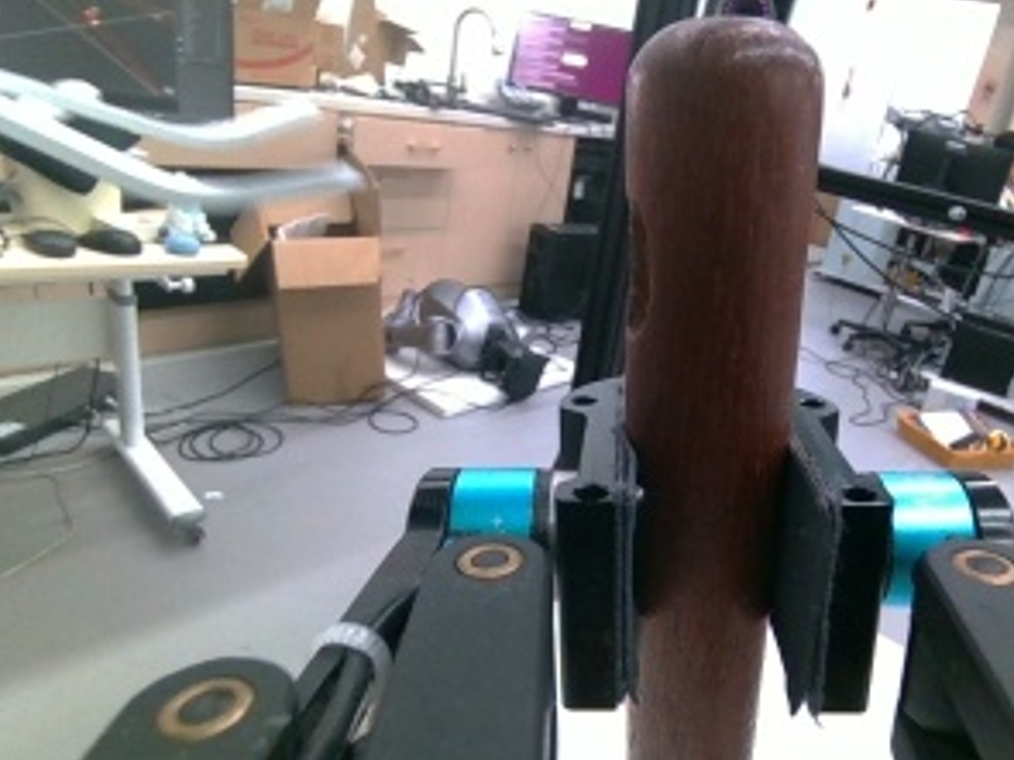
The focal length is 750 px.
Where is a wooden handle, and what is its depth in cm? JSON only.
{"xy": [723, 132], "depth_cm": 7.7}
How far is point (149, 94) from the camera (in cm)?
149.8
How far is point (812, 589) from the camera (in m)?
0.082
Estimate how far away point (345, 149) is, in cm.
250.1
